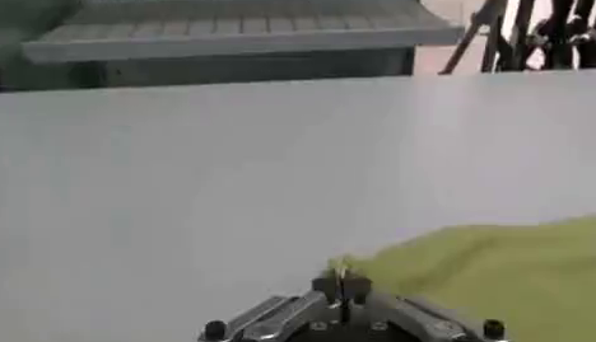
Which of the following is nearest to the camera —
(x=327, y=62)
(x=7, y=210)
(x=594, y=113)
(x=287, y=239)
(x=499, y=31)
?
(x=287, y=239)

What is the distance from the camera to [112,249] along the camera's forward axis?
249 millimetres

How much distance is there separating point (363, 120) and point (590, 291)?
23.2 cm

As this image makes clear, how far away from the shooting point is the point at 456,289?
215 mm

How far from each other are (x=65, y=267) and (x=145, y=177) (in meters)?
0.09

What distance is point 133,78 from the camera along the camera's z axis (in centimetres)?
120.9

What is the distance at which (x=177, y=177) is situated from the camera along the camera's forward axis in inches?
12.41

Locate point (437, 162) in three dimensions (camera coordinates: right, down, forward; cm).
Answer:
(11.0, -0.7, 32.5)

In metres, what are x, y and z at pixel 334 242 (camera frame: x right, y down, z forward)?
(0.022, 0.043, 0.251)

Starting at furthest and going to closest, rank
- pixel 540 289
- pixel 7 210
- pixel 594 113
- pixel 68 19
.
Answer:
pixel 68 19
pixel 594 113
pixel 7 210
pixel 540 289

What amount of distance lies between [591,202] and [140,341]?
291 mm

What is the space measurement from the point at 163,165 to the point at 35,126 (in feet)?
0.51

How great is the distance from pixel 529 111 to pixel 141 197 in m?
0.36

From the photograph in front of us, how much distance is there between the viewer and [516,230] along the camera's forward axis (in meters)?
0.25

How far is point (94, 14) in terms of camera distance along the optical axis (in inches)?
40.84

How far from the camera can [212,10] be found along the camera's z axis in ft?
3.43

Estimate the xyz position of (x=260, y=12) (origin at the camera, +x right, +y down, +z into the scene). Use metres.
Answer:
(-0.090, -0.388, 1.039)

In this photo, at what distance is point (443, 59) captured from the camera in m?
1.32

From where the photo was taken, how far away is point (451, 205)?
278 mm

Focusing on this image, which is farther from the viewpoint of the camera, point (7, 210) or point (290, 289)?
point (7, 210)

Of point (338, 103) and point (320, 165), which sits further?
point (338, 103)

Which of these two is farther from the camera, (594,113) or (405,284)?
(594,113)

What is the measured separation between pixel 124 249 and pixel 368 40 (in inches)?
30.87
